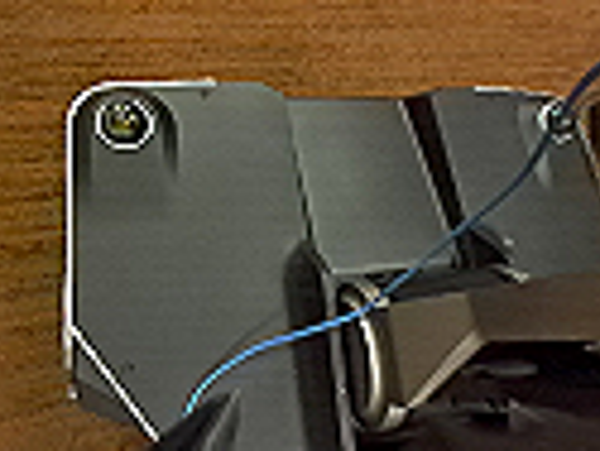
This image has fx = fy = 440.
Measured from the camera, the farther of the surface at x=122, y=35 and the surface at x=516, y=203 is the surface at x=122, y=35.
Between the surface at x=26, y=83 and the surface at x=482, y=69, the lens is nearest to the surface at x=26, y=83.
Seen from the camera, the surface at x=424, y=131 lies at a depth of 22.2 in.
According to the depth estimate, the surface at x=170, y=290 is 15.8 in from the camera.
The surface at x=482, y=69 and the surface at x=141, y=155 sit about 29.0 in from each other.
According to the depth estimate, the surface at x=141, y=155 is 16.9 in from the camera.
